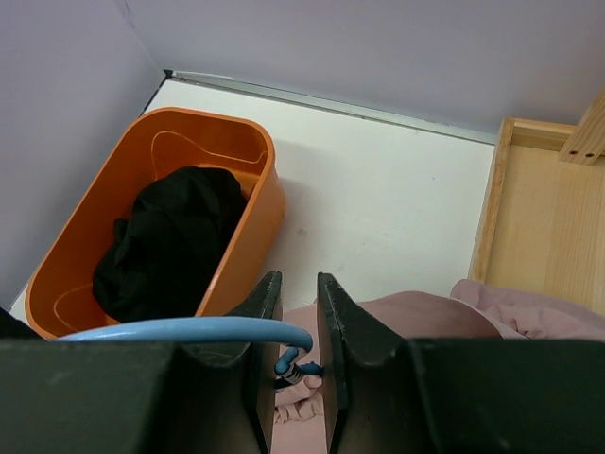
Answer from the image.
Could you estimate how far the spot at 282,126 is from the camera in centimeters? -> 75.3
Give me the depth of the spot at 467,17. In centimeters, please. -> 49.2
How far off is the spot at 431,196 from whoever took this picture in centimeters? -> 62.1
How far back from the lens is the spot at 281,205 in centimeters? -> 62.4
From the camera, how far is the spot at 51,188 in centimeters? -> 75.6
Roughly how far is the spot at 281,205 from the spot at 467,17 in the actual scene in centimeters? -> 37.8
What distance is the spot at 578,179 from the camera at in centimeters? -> 57.1
